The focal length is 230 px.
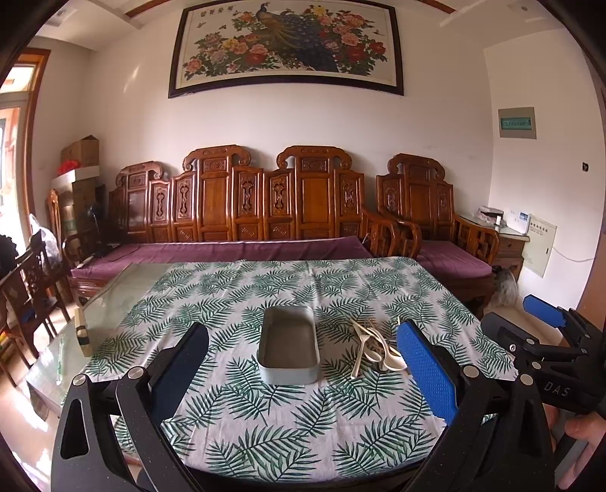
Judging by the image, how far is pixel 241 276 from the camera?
0.84m

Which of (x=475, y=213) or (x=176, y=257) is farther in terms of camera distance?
(x=475, y=213)

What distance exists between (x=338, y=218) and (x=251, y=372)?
1308mm

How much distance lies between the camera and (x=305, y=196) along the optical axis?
61.45 inches

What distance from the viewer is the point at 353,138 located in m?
1.50

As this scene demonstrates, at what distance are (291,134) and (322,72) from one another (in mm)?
559

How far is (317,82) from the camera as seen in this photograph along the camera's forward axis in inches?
52.01

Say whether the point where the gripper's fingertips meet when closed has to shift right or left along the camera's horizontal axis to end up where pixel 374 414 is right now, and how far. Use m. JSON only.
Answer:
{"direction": "right", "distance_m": 0.131}

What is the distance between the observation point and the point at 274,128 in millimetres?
1456

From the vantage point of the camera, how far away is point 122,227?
4.936 ft

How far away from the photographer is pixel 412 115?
1431 mm

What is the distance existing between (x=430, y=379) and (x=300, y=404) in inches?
14.68

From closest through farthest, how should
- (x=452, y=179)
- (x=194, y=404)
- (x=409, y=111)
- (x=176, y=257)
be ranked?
(x=194, y=404) < (x=176, y=257) < (x=409, y=111) < (x=452, y=179)

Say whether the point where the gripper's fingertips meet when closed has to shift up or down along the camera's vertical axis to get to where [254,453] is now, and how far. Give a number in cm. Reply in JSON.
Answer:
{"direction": "down", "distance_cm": 28.1}

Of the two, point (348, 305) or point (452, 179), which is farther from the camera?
point (452, 179)

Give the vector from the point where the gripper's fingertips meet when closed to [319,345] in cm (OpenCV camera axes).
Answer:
(4.1, 17.4, 39.6)

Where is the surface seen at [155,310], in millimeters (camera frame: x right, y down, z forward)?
(-464, 166, 618)

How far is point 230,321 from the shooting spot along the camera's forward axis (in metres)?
0.60

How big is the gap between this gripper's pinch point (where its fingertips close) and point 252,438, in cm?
32.8

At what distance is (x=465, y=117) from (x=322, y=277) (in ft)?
6.53

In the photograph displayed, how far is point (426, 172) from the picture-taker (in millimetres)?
1552

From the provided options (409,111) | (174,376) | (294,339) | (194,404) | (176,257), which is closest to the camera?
(174,376)

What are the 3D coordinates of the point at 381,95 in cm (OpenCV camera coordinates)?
(59.7, -122.9, 137.3)

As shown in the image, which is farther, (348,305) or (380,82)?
(380,82)

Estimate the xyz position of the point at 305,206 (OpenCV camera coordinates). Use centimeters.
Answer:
(1.7, -35.4, 157.2)

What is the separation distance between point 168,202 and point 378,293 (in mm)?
1573

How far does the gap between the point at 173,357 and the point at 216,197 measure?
162.0cm
